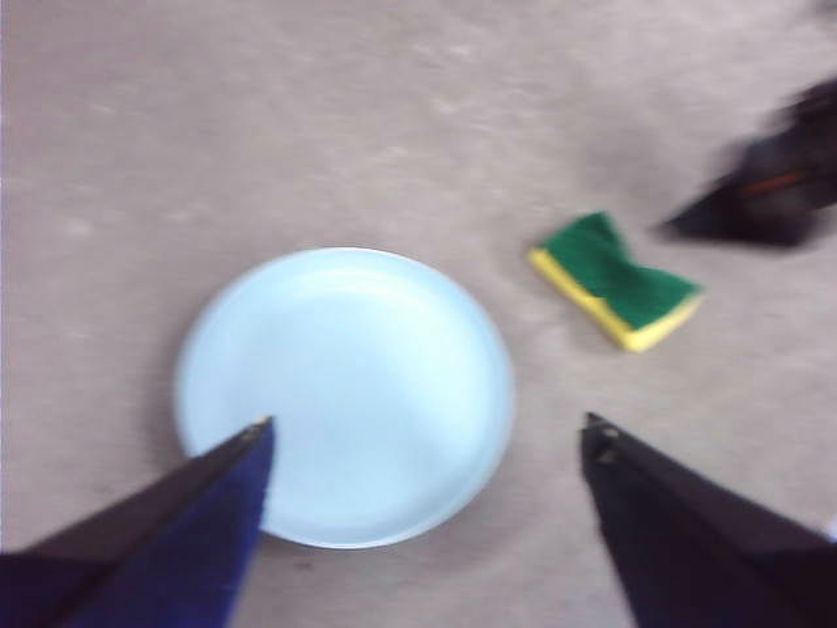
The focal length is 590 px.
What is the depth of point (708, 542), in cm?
8.4
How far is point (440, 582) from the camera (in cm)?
33.8
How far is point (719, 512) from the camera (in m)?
0.087
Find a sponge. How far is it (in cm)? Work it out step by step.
Position in the image: (615, 278)
Edges: (562, 227), (674, 329)
Size in pixels = √((674 - 562)² + (329 - 227)²) = 151 px
Physical size ≈ 11.3 cm
Depth = focal length × physical size / size in pixels = 590 × 11.3 / 151 = 44.2 cm
